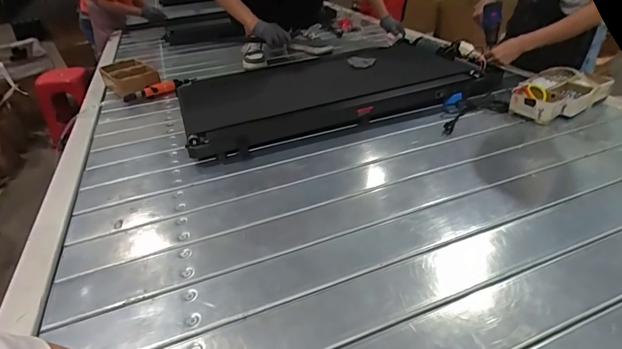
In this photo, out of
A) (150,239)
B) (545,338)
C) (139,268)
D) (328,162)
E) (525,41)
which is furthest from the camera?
(525,41)

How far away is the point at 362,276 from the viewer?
0.617 m

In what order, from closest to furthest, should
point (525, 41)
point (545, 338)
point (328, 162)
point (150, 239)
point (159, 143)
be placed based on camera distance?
1. point (545, 338)
2. point (150, 239)
3. point (328, 162)
4. point (159, 143)
5. point (525, 41)

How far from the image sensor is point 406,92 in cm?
114.5

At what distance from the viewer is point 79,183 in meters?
0.910

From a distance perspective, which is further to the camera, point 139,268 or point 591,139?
point 591,139

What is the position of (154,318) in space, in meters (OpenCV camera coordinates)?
(-0.249, 0.230, 0.563)

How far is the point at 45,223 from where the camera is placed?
0.757m

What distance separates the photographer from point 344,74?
4.358 feet

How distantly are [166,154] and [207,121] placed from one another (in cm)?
17.6

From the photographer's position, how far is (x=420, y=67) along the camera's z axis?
4.709 feet

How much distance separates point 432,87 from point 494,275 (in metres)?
0.734

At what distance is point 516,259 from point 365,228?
10.66 inches

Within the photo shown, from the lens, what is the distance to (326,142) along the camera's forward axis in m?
1.018

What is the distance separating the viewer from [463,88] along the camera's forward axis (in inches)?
47.32

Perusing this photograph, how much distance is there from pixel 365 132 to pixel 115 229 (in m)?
0.713

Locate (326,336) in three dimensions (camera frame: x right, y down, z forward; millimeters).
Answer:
(23, 237, 521)

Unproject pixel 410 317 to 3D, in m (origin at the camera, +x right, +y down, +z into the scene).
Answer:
(0.152, 0.218, 0.544)

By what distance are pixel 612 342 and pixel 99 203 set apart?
3.218ft

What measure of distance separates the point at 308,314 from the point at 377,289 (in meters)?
0.124

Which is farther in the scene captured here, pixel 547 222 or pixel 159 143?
pixel 159 143

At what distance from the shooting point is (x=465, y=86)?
47.36 inches
